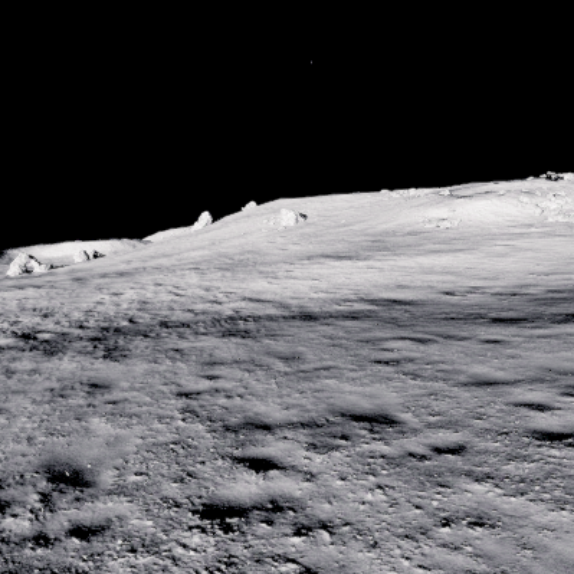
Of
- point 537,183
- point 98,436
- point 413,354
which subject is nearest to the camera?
point 98,436

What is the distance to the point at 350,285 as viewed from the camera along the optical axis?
76.0 ft

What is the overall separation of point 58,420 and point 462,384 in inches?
271

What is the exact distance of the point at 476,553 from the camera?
3.84 meters

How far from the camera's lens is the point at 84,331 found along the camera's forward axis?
16.9 metres

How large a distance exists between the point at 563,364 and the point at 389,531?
6.17 meters

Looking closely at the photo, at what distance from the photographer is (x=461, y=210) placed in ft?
139

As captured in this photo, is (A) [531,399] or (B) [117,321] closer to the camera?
(A) [531,399]

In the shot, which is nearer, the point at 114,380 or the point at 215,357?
the point at 114,380

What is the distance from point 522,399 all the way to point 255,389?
4.41 metres

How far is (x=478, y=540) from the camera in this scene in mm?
3998

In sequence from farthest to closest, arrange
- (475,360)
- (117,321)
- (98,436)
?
1. (117,321)
2. (475,360)
3. (98,436)

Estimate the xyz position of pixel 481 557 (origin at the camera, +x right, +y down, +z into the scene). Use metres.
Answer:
(1.56, 2.19, 3.79)

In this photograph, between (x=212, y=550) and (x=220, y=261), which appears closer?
(x=212, y=550)

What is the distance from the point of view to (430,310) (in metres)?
15.7

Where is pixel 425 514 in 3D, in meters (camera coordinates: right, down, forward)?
(1.29, 2.15, 4.41)

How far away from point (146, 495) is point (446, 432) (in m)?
3.85

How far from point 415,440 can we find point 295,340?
677 centimetres

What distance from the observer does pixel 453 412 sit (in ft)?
22.4

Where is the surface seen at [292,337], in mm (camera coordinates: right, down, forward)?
(130, 1436, 12980)

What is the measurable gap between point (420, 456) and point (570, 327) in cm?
818

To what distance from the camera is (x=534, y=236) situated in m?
33.3

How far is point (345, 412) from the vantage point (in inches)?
280
